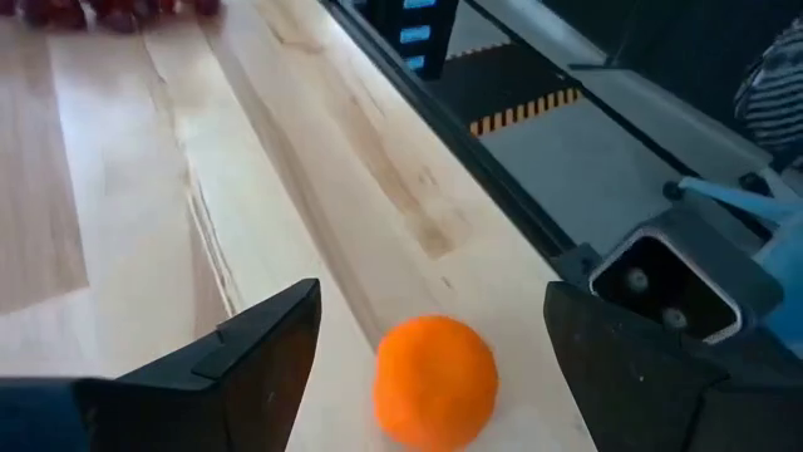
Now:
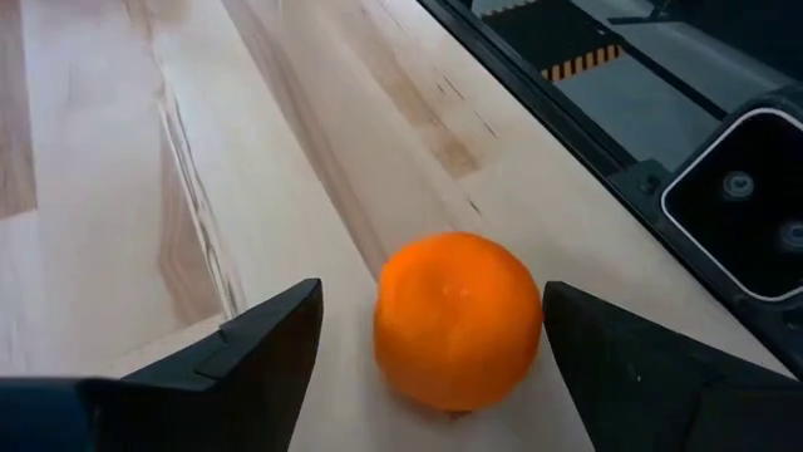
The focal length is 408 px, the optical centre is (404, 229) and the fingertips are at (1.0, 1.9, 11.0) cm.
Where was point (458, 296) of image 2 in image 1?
[440, 374]
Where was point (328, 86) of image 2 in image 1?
[327, 173]
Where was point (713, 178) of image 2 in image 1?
[621, 274]
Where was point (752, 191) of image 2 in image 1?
[647, 285]
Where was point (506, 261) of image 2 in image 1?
[474, 344]
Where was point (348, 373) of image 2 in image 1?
[353, 419]
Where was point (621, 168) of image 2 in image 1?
[563, 251]
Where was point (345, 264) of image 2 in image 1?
[347, 334]
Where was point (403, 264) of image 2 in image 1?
[397, 343]
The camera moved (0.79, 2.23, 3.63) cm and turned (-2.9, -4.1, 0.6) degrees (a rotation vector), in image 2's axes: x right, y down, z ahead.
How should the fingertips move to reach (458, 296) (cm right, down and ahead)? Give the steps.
Same point in image 1: (440, 374)
Lens distortion: small
Corrected for the turn = (440, 374) rotated by (2.9, 4.1, -0.6) degrees = (470, 352)
Disparity in y = 352 - 296 = 56 px
Pixels from centre = 352 - 229 = 123 px
Depth = (focal length * move down - pixels from centre * move ahead) / disparity = (408 * 2.23 - 123 * 3.63) / 56 = (909.84 - 446.49) / 56 = 463.35 / 56 = 8.3 cm
Right of the camera = (x - centre x) * depth / focal length = (458 - 404) * 8.3 / 408 = 1.1 cm
Down from the camera = (y - centre y) * depth / focal length = (296 - 229) * 8.3 / 408 = 1.4 cm
Offset = (right, down, depth) - fingertips = (1.1, 1.4, 8.3) - (1.0, 1.9, 11.0) = (0.1, -0.5, -2.7) cm
Would the fingertips close on that exact spot? maybe
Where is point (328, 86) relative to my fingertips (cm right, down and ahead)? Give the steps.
Same point in image 1: (327, 173)
Lens distortion: small
Corrected for the turn = (327, 173) rotated by (2.9, 4.1, -0.6) degrees = (356, 153)
Disparity in y = 153 - 86 = 67 px
Pixels from centre = 153 - 229 = -76 px
Depth = (focal length * move down - pixels from centre * move ahead) / disparity = (408 * 2.23 - (-76) * 3.63) / 67 = (909.84 - (-275.88)) / 67 = 1185.72 / 67 = 17.7 cm
Right of the camera = (x - centre x) * depth / focal length = (328 - 404) * 17.7 / 408 = -3.3 cm
Down from the camera = (y - centre y) * depth / focal length = (86 - 229) * 17.7 / 408 = -6.2 cm
Offset = (right, down, depth) - fingertips = (-3.3, -6.2, 17.7) - (1.0, 1.9, 11.0) = (-4.3, -8.1, 6.7) cm
Would the fingertips close on that exact spot? no
